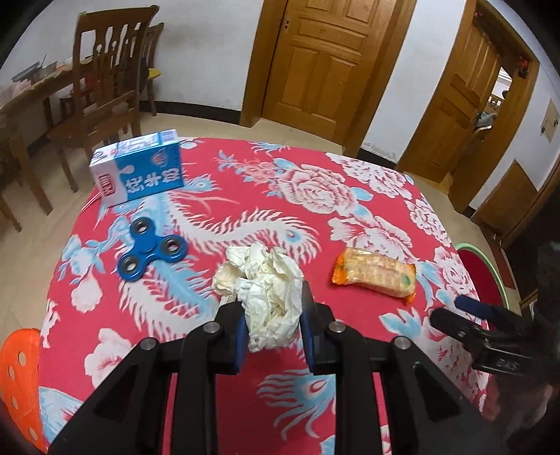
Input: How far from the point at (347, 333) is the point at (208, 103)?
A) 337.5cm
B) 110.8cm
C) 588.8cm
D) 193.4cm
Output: D)
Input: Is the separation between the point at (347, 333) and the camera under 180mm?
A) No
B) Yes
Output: B)
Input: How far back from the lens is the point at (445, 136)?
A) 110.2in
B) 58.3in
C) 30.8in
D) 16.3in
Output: B)
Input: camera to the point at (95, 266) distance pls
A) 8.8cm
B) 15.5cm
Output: B)
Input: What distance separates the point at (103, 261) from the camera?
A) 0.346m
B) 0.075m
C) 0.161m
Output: C)
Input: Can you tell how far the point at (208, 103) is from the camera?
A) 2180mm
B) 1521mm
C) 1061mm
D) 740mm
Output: B)
